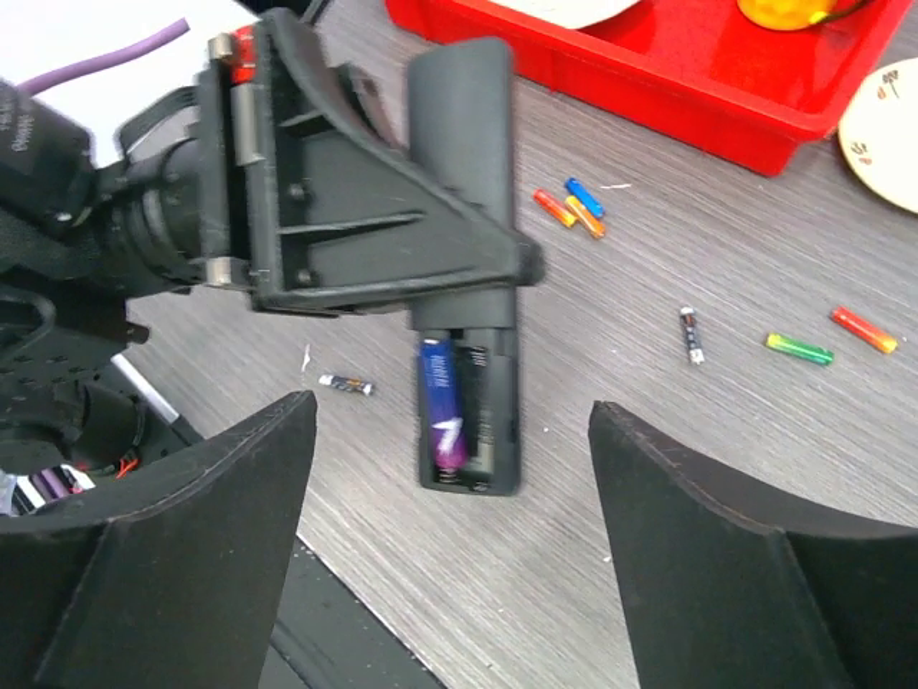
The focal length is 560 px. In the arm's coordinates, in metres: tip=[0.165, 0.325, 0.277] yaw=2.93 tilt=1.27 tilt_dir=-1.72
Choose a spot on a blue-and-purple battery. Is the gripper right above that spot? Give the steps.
Blue-and-purple battery: at (445, 416)
Where the gripper would land: (472, 443)
Offset right in the picture: about -0.008 m
Offset up in the picture: about 0.008 m
Picture right, in the arm's axes = (cos(yaw), sin(yaw)) = (cos(2.93), sin(2.93)) = (-0.978, 0.210)
Picture up, in the arm's axes = (-sin(yaw), cos(yaw)) = (-0.210, -0.978)
Move = offset right * picture right + offset up * picture up = -0.008 * (-0.978, 0.210) + 0.008 * (-0.210, -0.978) = (0.006, -0.010) m
Target = tip + move = (0.165, 0.325) + (0.006, -0.010) = (0.171, 0.315) m
Length of the move = sqrt(0.006^2 + (-0.010)^2) = 0.012 m
Lined up (within 0.02 m)? 0.012 < 0.02, so yes
